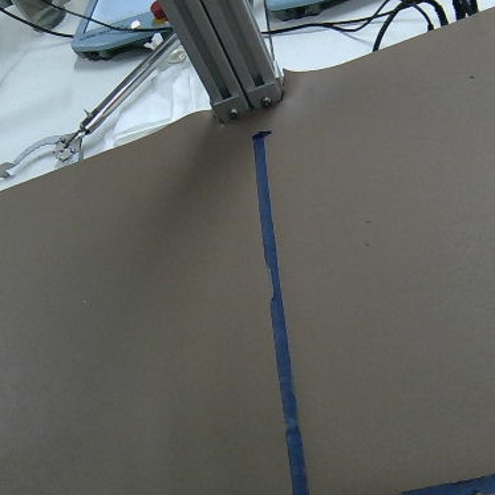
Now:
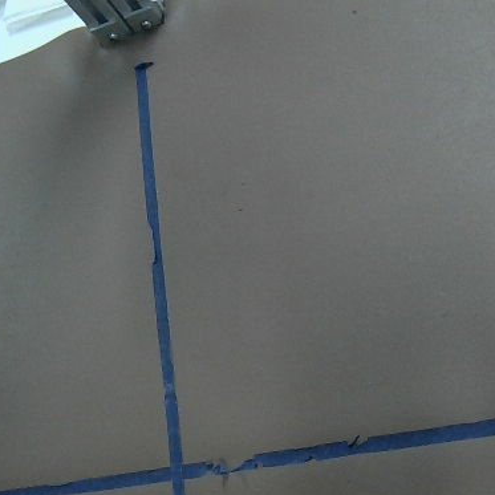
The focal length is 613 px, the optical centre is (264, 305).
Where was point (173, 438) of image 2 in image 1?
[297, 479]
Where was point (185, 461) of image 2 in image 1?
out of view
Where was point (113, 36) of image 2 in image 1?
[234, 111]
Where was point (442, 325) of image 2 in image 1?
out of view
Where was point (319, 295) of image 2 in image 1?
[464, 316]
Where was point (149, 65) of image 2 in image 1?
[266, 134]
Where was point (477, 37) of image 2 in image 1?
out of view
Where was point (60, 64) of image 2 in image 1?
[177, 142]
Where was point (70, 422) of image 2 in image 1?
[171, 469]
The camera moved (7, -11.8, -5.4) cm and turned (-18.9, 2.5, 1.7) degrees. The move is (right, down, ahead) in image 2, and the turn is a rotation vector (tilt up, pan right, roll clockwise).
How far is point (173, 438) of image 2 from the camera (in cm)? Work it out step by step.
Same point in image 1: (297, 479)
Lens distortion: small
Corrected for the turn = (297, 479) rotated by (18.9, -2.5, -1.7) degrees = (271, 272)
Shift in y = 272 - 438 = -166 px
Pixels from centre = 272 - 305 = -33 px
Depth = (focal length * move down - pixels from centre * move ahead) / shift = (613 * (-11.8) - (-33) * (-5.4)) / (-166) = (-7233.4 - 178.2) / (-166) = -7411.6 / (-166) = 44.6 cm
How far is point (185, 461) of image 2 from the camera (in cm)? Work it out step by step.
Same point in image 1: out of view, so can't triangulate
Depth ≈ 43.7 cm
